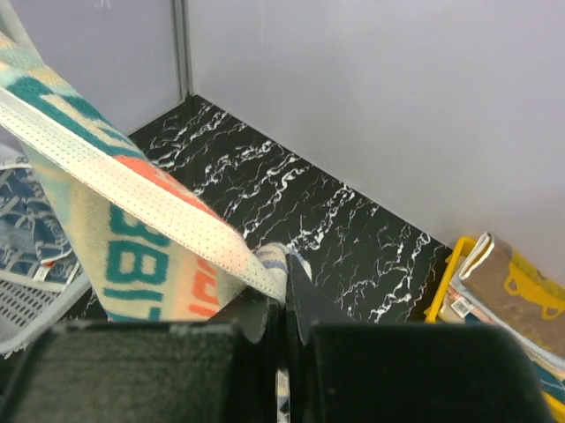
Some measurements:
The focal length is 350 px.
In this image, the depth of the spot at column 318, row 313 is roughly 3.2 in.
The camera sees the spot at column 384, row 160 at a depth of 30.0 in.
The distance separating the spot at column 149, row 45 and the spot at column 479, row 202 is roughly 31.9 in.
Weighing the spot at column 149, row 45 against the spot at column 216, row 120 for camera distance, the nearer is the spot at column 149, row 45.
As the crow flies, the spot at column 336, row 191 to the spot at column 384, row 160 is 5.6 in.
